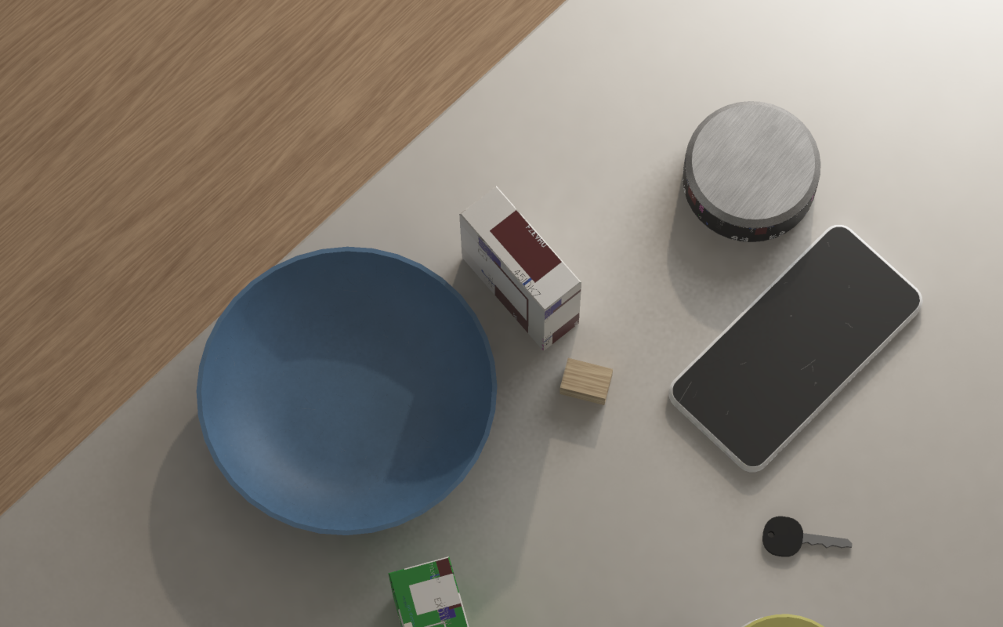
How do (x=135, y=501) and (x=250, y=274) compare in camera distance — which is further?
(x=250, y=274)

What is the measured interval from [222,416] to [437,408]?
13.3cm

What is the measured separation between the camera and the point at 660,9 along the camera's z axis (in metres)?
1.79

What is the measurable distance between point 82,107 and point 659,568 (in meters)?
1.01

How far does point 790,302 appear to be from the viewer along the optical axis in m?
1.72

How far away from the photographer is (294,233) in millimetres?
2463

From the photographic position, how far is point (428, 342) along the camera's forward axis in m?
1.71

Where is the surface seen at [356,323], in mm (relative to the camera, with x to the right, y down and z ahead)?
(-91, 6, 1723)

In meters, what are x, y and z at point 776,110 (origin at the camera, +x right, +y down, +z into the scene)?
(0.173, -0.127, 1.733)

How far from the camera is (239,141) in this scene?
2491 mm

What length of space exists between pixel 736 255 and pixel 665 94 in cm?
11.8

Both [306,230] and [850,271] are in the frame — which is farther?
[306,230]

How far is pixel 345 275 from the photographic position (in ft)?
5.62

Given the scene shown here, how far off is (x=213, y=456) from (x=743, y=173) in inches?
14.66

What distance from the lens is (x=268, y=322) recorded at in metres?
1.71

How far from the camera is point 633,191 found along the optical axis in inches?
69.06

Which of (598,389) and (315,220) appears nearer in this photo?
(598,389)
